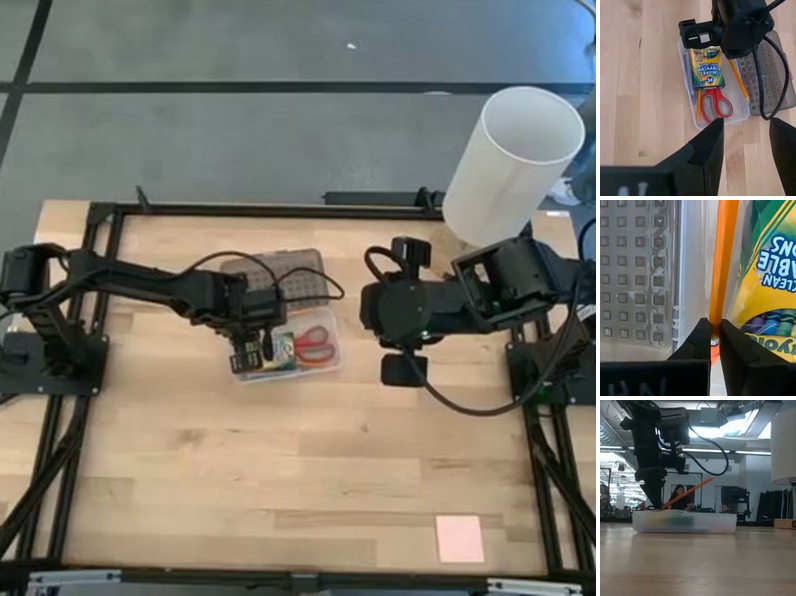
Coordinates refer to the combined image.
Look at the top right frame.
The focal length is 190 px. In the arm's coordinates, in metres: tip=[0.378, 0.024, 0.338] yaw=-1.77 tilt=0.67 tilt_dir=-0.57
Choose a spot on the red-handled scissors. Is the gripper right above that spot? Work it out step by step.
Red-handled scissors: pixel (714, 105)
Going straight down, the gripper lands at: (687, 142)
Gap right in the image ≈ 0.061 m
Gap up in the image ≈ 0.088 m
Image right, in the arm's axes = (cos(yaw), sin(yaw)) = (cos(-1.77), sin(-1.77)) = (-0.198, -0.980)
Image up, in the arm's axes = (-sin(yaw), cos(yaw)) = (0.980, -0.198)
Move = gap right · image right + gap up · image up = 0.061 · (-0.198, -0.980) + 0.088 · (0.980, -0.198) = (0.074, -0.077) m
New position = tip + move = (0.378, 0.024) + (0.074, -0.077) = (0.452, -0.053) m
Length of the move = √(0.074² + (-0.077)²) = 0.107 m
Lined up (within 0.02 m)? 0.107 ≥ 0.02, so no
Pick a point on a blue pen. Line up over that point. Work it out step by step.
Blue pen: pixel (689, 79)
Going straight down, the gripper lands at: (687, 142)
Gap right in the image ≈ -0.004 m
Gap up in the image ≈ 0.144 m
Image right, in the arm's axes = (cos(yaw), sin(yaw)) = (cos(-1.77), sin(-1.77)) = (-0.198, -0.980)
Image up, in the arm's axes = (-sin(yaw), cos(yaw)) = (0.980, -0.198)
Move = gap right · image right + gap up · image up = -0.004 · (-0.198, -0.980) + 0.144 · (0.980, -0.198) = (0.142, -0.025) m
New position = tip + move = (0.378, 0.024) + (0.142, -0.025) = (0.520, -0.001) m
Length of the move = √(0.142² + (-0.025)²) = 0.144 m
Lined up to begin with (within 0.02 m)? 0.144 ≥ 0.02, so no
